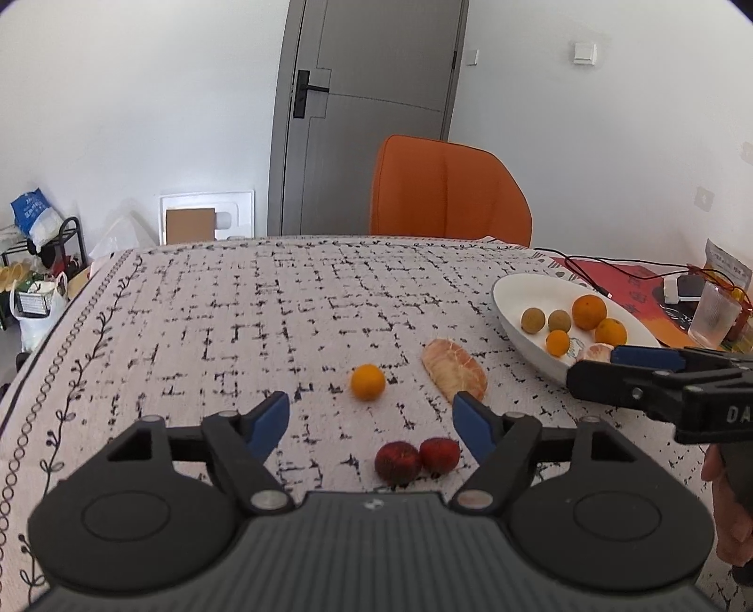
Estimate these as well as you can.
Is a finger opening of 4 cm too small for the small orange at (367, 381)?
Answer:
No
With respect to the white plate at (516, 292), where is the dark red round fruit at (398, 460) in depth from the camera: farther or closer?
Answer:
closer
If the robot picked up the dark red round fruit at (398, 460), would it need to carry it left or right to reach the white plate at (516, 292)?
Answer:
right
